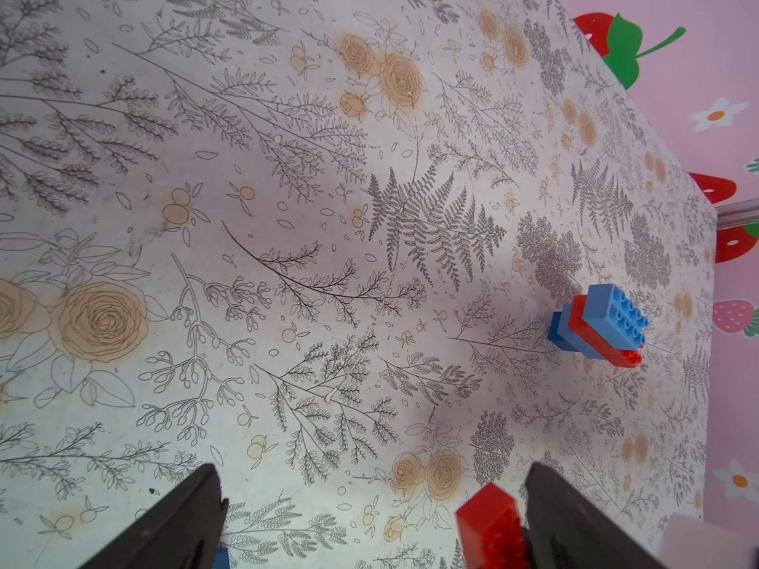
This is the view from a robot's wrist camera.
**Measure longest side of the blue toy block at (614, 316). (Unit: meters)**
close to 0.069 m

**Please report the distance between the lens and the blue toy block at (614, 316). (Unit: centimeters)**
26.5 cm from the camera.

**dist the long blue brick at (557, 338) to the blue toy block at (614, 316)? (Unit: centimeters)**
I'd say 8.2 cm.

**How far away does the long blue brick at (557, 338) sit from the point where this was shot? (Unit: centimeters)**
Estimated at 34.2 cm.

